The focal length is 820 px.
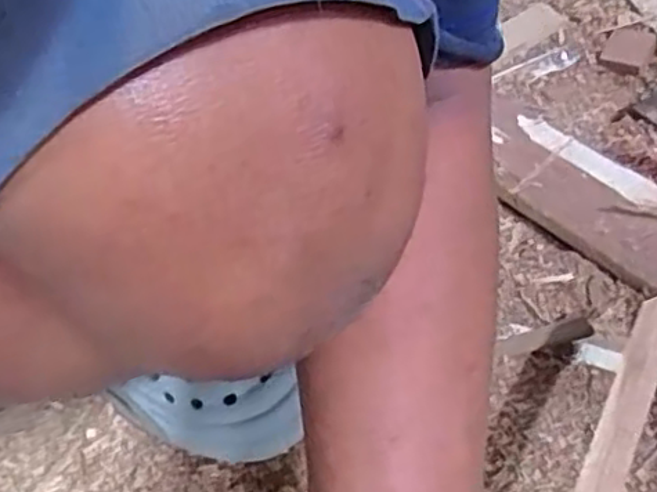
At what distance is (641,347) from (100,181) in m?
0.356

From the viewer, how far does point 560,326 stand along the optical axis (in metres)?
0.531

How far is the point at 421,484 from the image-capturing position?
28.8 centimetres

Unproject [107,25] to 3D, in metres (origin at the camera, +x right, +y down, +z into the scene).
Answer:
(-0.037, -0.037, 0.139)

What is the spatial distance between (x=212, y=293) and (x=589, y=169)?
0.480 m

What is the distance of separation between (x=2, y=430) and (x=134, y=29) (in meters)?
0.483

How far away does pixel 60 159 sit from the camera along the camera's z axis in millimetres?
147

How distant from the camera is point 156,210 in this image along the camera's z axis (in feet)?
0.502

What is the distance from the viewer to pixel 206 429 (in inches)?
19.31

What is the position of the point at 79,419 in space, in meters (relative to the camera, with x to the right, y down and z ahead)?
(-0.157, 0.109, 0.555)

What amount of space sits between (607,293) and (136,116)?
459 millimetres

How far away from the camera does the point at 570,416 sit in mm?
500

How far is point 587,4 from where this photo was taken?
75.9 cm

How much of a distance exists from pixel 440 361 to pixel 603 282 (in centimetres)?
29.0

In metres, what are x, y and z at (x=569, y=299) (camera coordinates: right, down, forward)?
(0.162, 0.036, 0.540)

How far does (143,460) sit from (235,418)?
0.076 m

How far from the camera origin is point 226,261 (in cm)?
16.9

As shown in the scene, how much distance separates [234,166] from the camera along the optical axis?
0.159 metres
